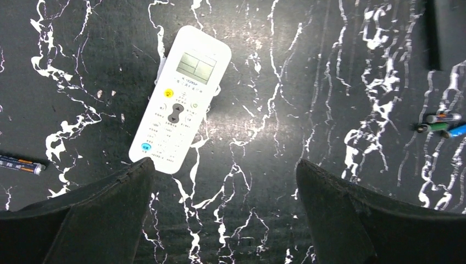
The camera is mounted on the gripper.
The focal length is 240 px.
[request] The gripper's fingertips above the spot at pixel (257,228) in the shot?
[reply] yes
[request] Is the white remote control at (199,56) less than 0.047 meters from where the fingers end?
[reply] no
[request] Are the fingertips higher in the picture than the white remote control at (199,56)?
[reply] no
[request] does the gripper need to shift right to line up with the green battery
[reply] yes
